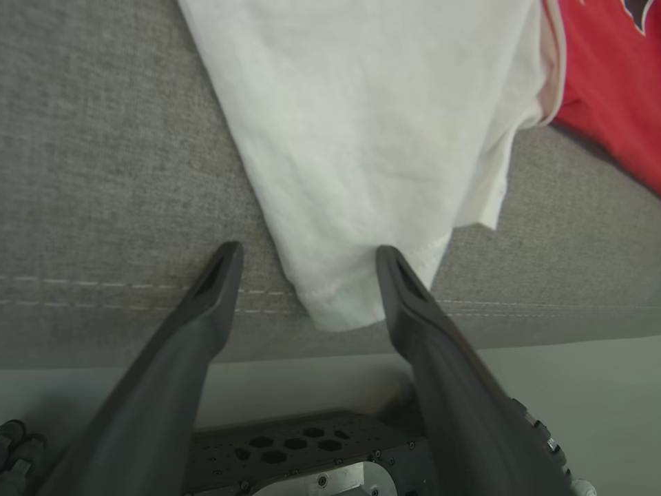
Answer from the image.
| distance from camera to the spot at pixel x=374, y=47 | 9.8 cm |
| estimated depth of the spot at pixel x=657, y=188 | 19.2 cm |
| distance camera to the spot at pixel x=633, y=31 | 16.3 cm |
| viewer distance to the spot at pixel x=556, y=52 | 12.9 cm |
